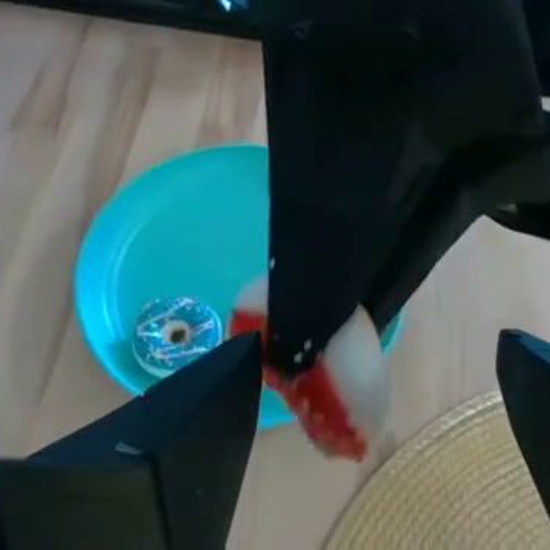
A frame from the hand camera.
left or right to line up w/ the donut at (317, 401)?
left
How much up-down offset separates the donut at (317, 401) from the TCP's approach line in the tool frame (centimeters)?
down 0.4
